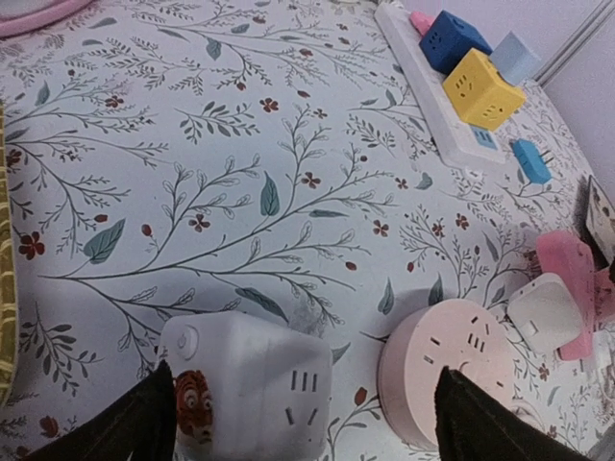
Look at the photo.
The lateral move that lines the hand up with the yellow cube is 174 mm right.
In the left-right direction, the white socket block seen at (543, 309) is displaced from the claw by 196 mm right.
The forward offset of the yellow cube from the gripper's fingertips along the gripper's axis is 236 mm.
In the wrist camera image, pointing straight at the yellow cube requires the gripper to move up.
The approach-axis offset between the TCP and the white socket block seen at (543, 309) is 103 mm.
